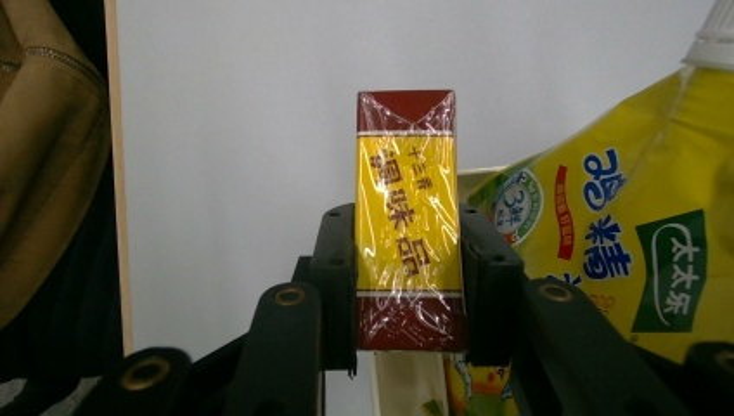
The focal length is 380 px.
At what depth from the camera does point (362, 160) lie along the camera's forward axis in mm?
93

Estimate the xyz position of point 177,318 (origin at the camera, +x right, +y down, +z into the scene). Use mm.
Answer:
(-126, 73, 250)

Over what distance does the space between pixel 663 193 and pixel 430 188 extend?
73mm

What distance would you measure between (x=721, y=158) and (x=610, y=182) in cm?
4.1

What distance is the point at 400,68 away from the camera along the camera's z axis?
289mm

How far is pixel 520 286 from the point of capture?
0.074m

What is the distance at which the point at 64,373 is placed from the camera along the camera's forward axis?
13.07 inches

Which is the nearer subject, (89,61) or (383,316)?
(383,316)

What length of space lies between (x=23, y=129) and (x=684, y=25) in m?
0.533

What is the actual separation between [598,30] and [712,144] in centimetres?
27.0

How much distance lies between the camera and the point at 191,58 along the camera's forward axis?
27.5cm

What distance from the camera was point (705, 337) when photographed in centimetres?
9.3

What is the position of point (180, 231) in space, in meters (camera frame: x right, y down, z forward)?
(-0.128, 0.016, 0.258)

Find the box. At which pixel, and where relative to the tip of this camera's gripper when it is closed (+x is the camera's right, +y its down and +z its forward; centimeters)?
(407, 219), offset (0.1, -0.4, -2.3)

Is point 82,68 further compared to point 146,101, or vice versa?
point 82,68

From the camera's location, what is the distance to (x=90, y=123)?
32.2cm

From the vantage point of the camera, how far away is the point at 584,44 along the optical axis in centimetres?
30.6
